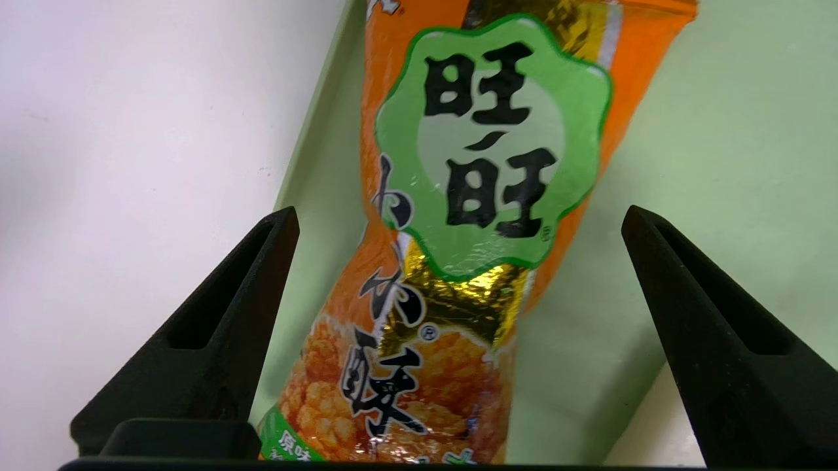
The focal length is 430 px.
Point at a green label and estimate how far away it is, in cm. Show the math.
Pixel: (490, 120)
Edges: (417, 241), (553, 37)
Span in pixels = √((553 - 417)² + (241 - 37)²) = 245 px
True span ≈ 6.8 cm
Depth = focal length · true span / span in pixels = 430 · 6.8 / 245 = 11.9 cm
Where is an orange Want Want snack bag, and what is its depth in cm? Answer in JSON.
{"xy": [507, 79], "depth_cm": 11.6}
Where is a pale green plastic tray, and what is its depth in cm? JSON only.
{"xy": [725, 161], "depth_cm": 14.5}
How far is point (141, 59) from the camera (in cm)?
19.5
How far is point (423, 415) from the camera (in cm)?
11.7
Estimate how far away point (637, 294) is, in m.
0.156
